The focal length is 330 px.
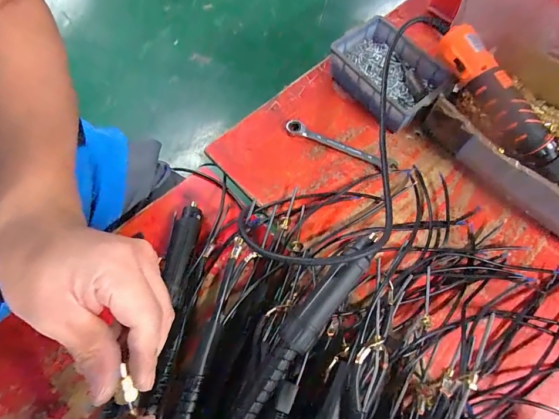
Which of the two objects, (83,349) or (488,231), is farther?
(488,231)

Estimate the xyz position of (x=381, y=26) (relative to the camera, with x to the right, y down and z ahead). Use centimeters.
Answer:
(14.1, -25.2, 44.1)

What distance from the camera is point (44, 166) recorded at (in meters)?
0.300

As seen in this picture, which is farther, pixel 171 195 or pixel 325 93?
pixel 325 93

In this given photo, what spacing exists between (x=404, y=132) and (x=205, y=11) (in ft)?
4.947

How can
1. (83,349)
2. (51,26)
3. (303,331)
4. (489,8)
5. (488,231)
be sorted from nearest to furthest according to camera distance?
1. (83,349)
2. (303,331)
3. (51,26)
4. (488,231)
5. (489,8)

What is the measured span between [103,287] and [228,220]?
20.3 centimetres

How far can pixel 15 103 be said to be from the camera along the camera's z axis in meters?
0.290

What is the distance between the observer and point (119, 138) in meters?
0.481

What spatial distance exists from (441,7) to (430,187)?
0.331 m

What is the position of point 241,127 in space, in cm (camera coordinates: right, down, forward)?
(-5.0, -11.0, 44.9)

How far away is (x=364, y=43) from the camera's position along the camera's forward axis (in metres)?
0.457

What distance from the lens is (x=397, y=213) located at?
1.300ft

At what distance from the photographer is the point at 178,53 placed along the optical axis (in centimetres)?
168.1

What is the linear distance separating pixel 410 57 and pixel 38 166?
0.442 m

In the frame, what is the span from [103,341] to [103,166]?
0.966 ft

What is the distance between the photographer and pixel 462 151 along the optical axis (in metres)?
0.389

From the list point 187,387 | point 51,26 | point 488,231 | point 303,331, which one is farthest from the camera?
point 488,231

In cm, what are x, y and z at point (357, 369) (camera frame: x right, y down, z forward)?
(6.5, 13.1, 26.5)

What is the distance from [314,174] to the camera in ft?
1.382

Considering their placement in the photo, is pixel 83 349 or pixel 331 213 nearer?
pixel 83 349

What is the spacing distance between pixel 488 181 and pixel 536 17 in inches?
9.18

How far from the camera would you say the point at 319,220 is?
39.8cm
